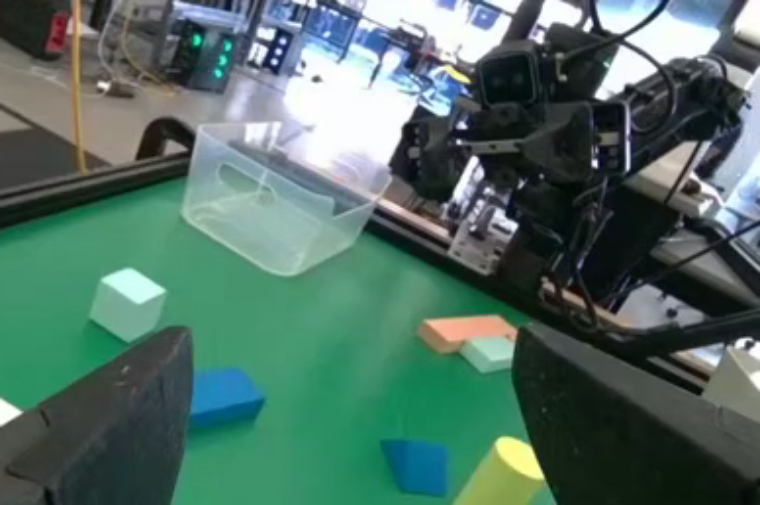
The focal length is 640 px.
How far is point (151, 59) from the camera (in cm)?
461.4
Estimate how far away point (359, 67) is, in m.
4.598
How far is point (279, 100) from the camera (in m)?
4.807
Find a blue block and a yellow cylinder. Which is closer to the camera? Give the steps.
Blue block: pixel (414, 459), depth ~ 37.0 cm
Yellow cylinder: pixel (506, 482), depth ~ 31.5 cm
Comparison: 31.5 < 37.0
Answer: yellow cylinder
